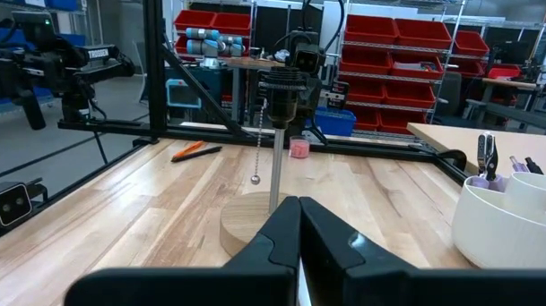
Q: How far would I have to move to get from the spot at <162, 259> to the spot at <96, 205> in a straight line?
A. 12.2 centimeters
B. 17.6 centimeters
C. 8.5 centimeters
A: B.
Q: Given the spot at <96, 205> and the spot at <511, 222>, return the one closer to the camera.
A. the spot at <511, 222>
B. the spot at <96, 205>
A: A.
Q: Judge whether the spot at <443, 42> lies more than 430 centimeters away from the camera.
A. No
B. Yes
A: A.
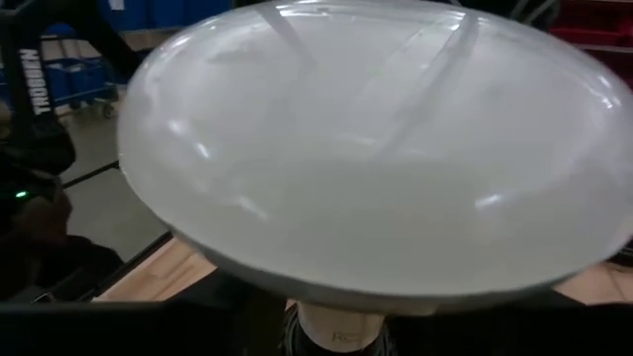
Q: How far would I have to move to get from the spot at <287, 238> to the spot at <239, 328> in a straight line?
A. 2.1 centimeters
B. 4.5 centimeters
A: A.
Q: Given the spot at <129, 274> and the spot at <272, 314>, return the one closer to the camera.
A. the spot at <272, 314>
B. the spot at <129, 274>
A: A.
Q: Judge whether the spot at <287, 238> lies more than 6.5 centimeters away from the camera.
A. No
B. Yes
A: A.
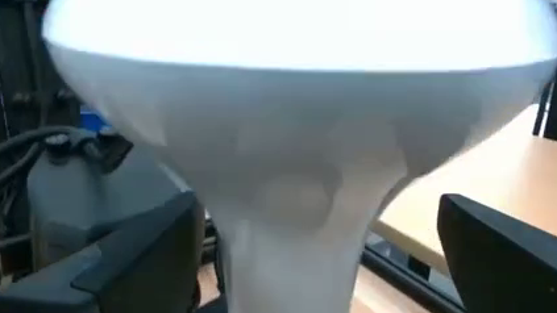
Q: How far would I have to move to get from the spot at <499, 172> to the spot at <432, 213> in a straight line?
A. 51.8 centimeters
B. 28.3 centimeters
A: B.
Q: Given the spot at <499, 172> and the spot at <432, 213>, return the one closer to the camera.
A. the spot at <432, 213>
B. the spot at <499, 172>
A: A.
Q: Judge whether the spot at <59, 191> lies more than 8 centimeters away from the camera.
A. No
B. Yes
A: B.
